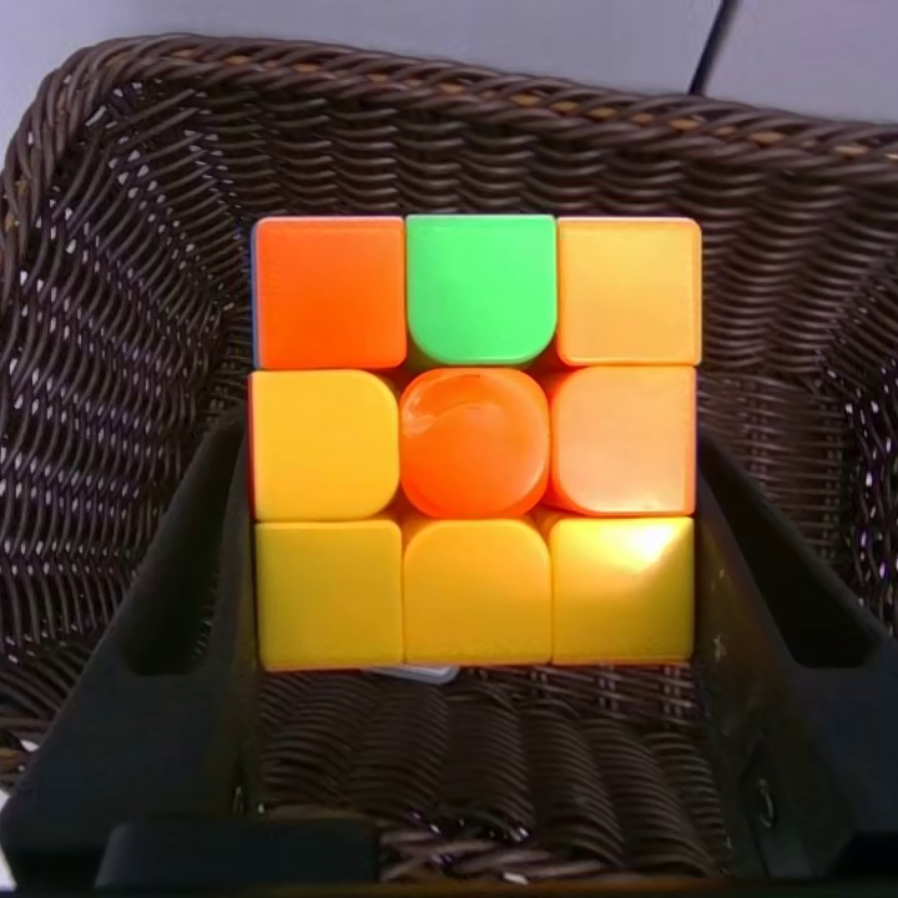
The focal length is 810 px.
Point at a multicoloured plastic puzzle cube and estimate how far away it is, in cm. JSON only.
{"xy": [475, 444], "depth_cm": 11.0}
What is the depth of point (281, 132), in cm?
24.7
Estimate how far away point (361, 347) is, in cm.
11.0
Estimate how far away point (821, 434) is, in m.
0.285
